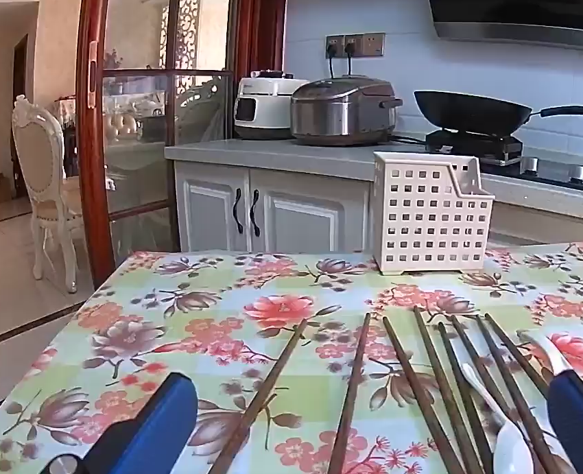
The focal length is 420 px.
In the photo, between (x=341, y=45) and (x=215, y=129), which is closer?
(x=341, y=45)

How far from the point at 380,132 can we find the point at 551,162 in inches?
20.70

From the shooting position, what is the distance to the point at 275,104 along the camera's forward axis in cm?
139.9

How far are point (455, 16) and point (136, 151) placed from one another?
45.79 inches

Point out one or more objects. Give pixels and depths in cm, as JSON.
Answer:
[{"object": "white lattice holder", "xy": [430, 219], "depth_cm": 49.7}, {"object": "wooden chopsticks", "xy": [437, 411], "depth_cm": 27.4}, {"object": "worktop", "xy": [112, 355], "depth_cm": 35.8}]

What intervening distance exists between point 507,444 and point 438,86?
1.311 m

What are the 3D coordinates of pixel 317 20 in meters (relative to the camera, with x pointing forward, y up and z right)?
(1.559, 0.877, 0.071)

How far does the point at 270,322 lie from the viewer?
417mm

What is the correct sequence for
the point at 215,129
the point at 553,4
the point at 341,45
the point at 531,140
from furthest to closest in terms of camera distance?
1. the point at 215,129
2. the point at 341,45
3. the point at 531,140
4. the point at 553,4

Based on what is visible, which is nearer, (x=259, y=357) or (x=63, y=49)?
(x=259, y=357)

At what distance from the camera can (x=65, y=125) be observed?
4.182m

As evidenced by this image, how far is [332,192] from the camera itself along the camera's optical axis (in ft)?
3.193

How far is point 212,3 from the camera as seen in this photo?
1.541 m

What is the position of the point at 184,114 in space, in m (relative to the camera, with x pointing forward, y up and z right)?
(1.589, 0.480, -0.433)

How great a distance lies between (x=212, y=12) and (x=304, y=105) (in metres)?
0.764

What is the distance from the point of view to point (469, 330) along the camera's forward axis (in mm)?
379

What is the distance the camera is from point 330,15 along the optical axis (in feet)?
4.967

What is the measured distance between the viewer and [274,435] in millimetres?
263
